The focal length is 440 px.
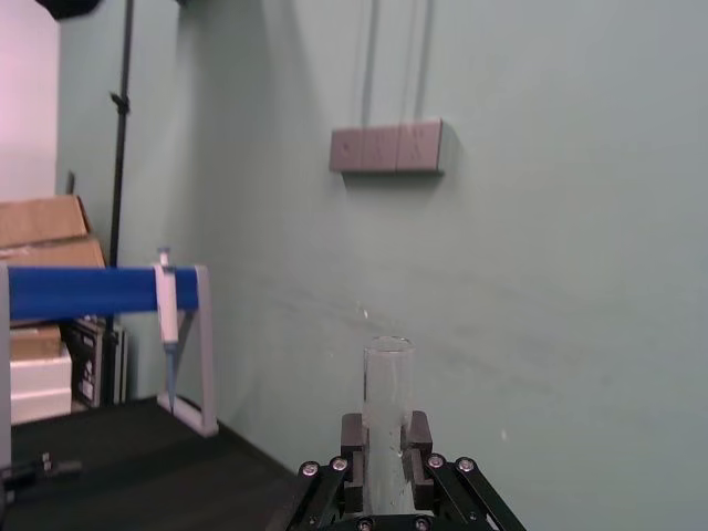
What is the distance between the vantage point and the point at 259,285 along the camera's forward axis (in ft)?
3.77

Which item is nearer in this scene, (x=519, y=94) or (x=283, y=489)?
(x=283, y=489)

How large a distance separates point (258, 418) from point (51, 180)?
2004 millimetres

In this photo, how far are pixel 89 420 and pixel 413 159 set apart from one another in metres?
0.71

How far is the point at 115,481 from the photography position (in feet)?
1.88

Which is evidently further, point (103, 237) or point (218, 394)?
point (103, 237)

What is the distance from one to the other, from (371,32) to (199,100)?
26.88 inches

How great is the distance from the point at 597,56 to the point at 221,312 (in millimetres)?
1071

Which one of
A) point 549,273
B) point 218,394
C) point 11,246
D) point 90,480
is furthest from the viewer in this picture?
point 11,246

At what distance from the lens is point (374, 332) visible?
2.959 feet

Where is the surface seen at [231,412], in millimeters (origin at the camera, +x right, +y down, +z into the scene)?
(-363, 401, 1246)

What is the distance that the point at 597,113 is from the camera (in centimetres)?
63.1

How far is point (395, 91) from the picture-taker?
0.86 m

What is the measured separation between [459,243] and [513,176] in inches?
5.70

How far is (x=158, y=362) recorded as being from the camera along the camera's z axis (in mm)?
1535

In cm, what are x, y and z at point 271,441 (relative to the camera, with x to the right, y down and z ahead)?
(-22.6, 44.3, 113.3)

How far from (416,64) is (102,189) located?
163.1 centimetres

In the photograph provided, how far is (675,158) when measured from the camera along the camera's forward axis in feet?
1.88

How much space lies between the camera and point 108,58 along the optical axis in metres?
1.84

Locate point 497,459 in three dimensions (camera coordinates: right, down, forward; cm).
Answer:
(23.5, 31.6, 73.2)

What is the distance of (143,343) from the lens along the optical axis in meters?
1.61

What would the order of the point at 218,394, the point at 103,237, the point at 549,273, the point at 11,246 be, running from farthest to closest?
the point at 103,237
the point at 11,246
the point at 218,394
the point at 549,273

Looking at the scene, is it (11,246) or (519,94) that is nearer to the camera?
(519,94)
